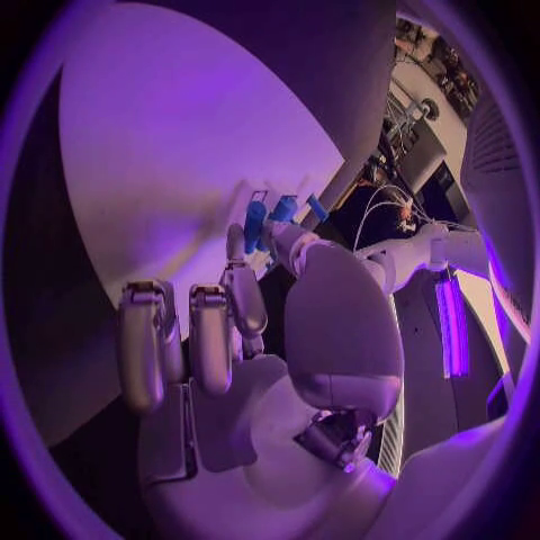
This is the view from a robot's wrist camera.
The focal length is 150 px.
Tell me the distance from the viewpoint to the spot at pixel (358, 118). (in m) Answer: 0.170 m
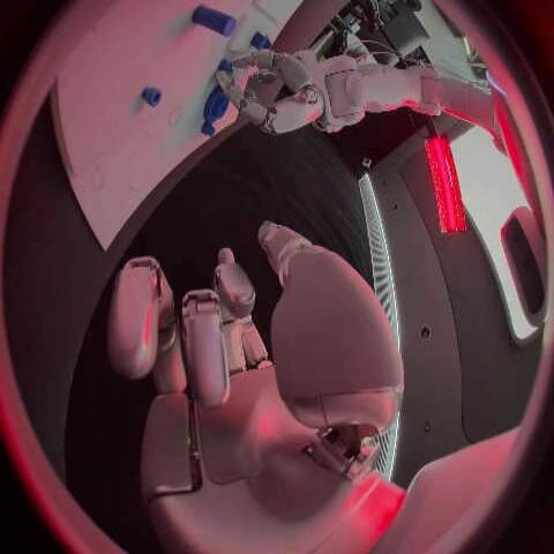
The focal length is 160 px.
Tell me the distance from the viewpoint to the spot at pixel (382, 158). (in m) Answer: 2.402 m
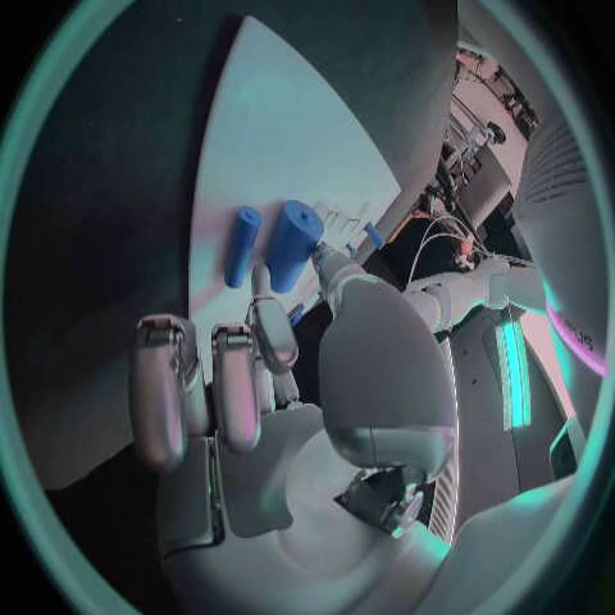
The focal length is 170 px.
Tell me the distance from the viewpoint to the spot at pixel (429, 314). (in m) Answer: 0.317 m
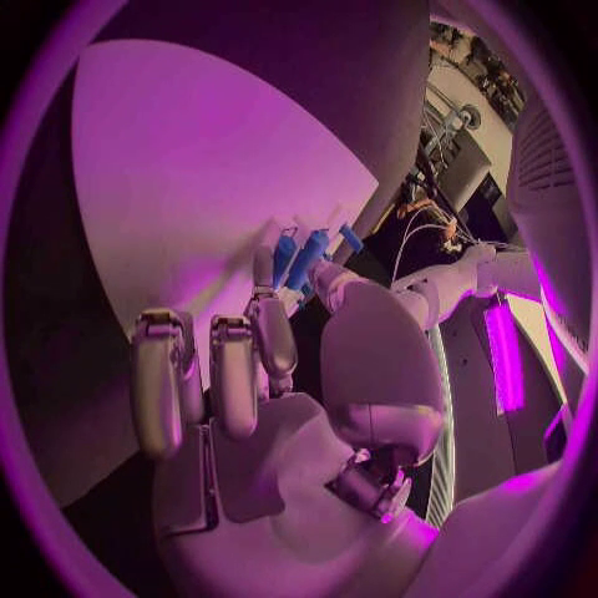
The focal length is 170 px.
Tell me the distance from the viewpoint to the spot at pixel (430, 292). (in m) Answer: 0.294 m
